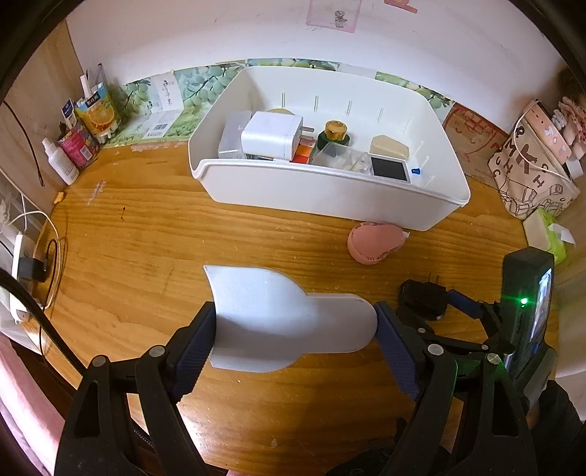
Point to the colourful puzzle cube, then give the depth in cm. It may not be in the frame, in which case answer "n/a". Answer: n/a
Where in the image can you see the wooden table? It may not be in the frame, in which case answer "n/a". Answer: (147, 234)
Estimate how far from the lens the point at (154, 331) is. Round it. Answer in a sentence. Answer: I'd estimate 20 centimeters.
